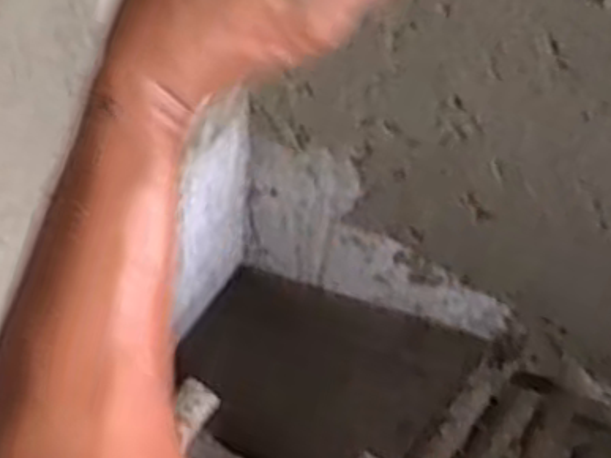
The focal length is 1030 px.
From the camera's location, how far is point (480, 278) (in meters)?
1.371

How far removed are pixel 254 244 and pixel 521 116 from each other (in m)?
0.723

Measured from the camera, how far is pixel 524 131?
107.8cm

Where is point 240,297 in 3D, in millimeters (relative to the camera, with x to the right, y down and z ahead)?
(-135, 143, 2134)

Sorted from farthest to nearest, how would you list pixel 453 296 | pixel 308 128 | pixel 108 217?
pixel 453 296, pixel 308 128, pixel 108 217

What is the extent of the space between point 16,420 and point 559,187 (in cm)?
84.6

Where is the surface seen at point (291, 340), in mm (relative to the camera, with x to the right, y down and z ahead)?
(-29, 221, 2037)

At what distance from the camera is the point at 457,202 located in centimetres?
125.8

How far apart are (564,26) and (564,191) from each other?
0.798 ft

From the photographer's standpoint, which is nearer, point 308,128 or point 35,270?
point 35,270

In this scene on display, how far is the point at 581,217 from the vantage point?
1.139 m

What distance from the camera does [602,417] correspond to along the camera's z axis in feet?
4.815

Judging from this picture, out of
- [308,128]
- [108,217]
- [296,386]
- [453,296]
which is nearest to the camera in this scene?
[108,217]

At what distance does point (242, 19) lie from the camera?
35.7 centimetres

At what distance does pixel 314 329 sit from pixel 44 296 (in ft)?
5.341

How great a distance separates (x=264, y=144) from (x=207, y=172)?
0.117m

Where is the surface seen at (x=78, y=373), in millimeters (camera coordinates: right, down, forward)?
(-82, 52, 364)

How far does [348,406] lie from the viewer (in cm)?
193.8

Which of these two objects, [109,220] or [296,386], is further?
[296,386]

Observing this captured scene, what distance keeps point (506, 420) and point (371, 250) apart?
0.296m

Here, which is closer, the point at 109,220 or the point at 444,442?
the point at 109,220

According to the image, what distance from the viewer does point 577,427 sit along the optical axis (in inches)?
59.88

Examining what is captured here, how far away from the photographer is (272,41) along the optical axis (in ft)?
1.192
